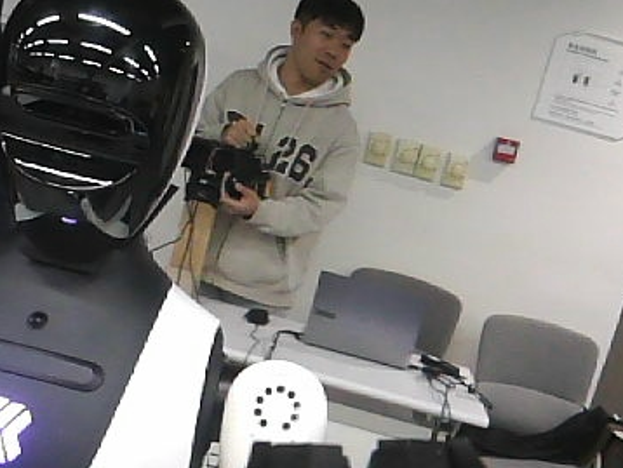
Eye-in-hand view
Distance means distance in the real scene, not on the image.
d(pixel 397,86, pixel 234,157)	1.17 m
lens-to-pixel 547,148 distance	3.45 m
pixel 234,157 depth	2.48 m
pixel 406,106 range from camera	3.44 m
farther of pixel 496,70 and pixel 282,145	pixel 496,70
